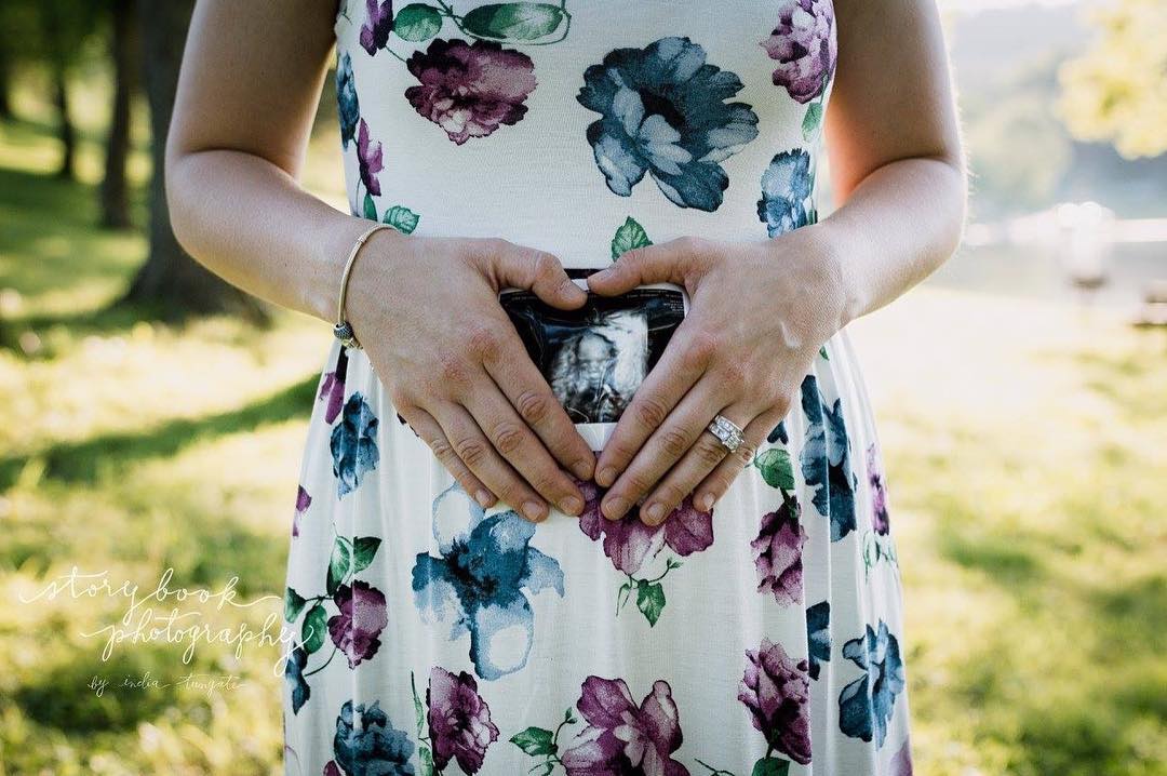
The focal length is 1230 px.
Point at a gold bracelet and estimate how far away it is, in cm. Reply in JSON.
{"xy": [340, 319], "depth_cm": 64.1}
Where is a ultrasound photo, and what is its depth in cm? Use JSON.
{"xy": [595, 347], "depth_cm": 60.3}
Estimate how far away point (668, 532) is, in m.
0.629
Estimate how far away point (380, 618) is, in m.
0.669
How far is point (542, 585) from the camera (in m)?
0.626
